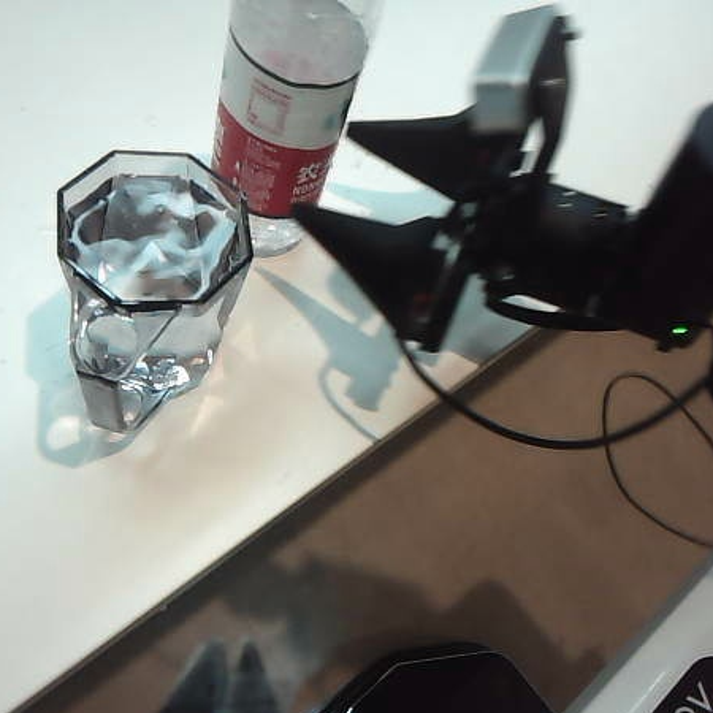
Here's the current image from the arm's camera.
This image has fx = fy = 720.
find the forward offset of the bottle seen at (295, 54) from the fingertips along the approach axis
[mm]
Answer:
approx. 270 millimeters
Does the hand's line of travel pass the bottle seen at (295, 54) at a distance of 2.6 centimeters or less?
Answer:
no
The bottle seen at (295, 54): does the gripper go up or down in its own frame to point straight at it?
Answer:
up
